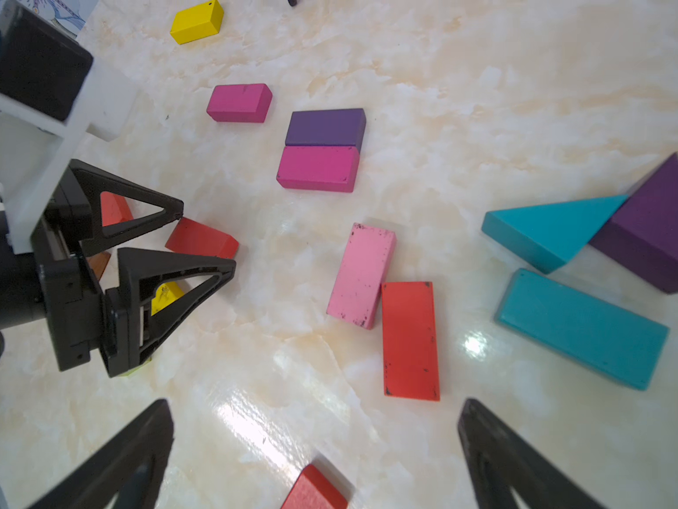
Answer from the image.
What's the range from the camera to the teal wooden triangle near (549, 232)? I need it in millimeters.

Around 144 mm.

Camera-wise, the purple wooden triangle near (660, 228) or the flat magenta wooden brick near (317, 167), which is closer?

The purple wooden triangle.

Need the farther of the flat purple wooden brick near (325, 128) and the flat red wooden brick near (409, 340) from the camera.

The flat purple wooden brick.

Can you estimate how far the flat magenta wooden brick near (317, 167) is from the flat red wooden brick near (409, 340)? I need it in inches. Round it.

Around 5 in.

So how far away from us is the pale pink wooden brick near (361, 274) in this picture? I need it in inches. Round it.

Around 7 in.

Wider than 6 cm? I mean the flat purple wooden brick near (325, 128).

No.

